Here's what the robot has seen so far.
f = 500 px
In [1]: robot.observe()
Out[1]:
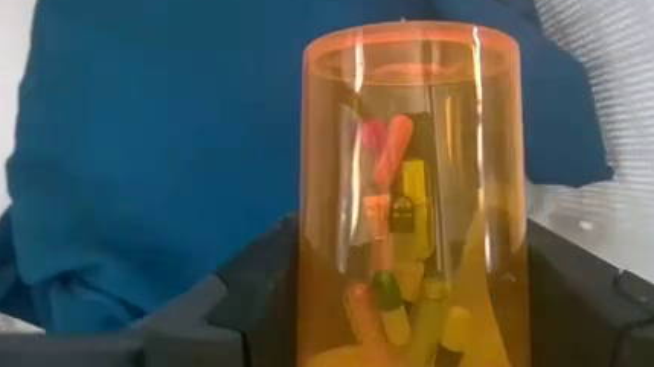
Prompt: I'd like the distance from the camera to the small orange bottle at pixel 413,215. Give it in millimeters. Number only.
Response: 76

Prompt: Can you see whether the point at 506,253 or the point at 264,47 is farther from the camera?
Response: point at 264,47

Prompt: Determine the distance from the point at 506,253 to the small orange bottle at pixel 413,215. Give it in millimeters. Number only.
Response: 16

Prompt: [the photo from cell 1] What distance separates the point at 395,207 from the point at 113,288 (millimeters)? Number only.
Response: 140

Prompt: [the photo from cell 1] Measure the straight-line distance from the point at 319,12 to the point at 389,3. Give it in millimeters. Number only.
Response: 30

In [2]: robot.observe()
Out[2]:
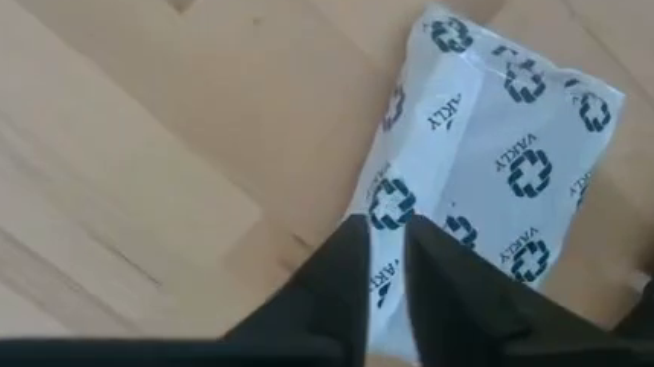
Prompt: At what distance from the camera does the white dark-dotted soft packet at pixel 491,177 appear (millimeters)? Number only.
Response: 222

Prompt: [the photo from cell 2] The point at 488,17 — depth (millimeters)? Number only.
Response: 250

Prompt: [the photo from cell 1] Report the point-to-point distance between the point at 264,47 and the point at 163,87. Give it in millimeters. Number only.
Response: 45

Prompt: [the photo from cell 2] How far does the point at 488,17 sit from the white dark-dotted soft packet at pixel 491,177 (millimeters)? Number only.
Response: 88

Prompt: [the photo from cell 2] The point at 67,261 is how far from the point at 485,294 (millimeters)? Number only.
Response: 247

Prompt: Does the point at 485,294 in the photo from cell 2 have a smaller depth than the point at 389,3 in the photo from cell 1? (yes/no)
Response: Yes

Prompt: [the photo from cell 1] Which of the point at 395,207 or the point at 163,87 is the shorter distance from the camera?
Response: point at 395,207

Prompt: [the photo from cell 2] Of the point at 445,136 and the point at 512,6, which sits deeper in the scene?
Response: point at 512,6

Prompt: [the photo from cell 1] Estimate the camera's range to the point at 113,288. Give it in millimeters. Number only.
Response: 181

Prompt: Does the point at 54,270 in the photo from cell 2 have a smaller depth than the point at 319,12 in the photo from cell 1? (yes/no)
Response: No

